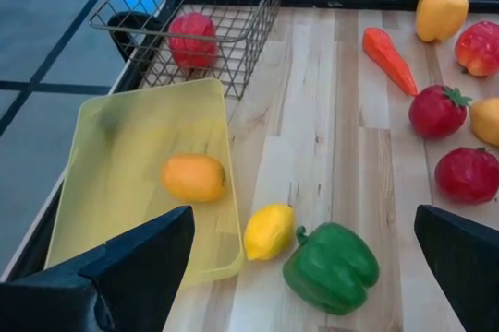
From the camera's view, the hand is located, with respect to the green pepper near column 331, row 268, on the left.
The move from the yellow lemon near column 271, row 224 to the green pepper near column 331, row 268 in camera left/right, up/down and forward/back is 5.4 centimeters right, 3.0 centimeters down and 5.0 centimeters back.
